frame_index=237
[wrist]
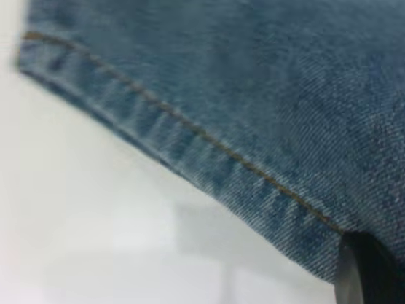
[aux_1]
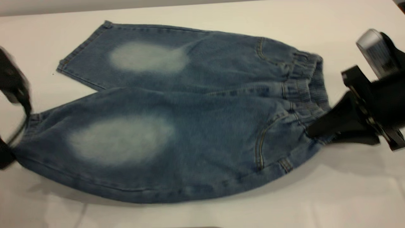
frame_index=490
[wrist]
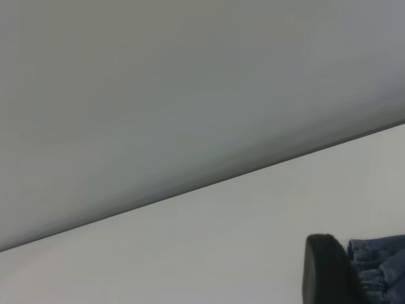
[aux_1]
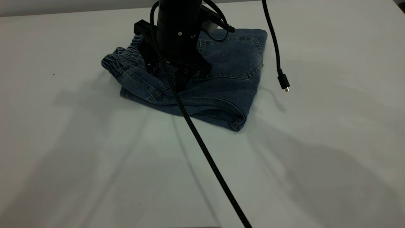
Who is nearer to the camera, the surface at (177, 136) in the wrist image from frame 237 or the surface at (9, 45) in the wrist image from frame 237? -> The surface at (177, 136) in the wrist image from frame 237.
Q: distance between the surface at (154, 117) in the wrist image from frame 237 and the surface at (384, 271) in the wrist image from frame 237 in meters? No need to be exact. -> About 0.09 m.
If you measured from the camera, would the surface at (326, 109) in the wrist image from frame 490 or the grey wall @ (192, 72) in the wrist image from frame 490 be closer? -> The grey wall @ (192, 72) in the wrist image from frame 490.
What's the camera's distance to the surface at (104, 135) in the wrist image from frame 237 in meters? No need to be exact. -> About 0.19 m.
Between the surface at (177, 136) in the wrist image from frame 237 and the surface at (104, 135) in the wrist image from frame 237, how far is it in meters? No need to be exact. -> About 0.05 m.
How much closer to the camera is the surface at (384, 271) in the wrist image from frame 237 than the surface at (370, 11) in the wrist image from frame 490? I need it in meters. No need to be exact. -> 0.30 m.
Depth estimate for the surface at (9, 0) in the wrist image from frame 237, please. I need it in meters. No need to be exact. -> About 0.19 m.
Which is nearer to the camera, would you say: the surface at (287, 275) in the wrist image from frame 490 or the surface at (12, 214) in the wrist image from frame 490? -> The surface at (287, 275) in the wrist image from frame 490.
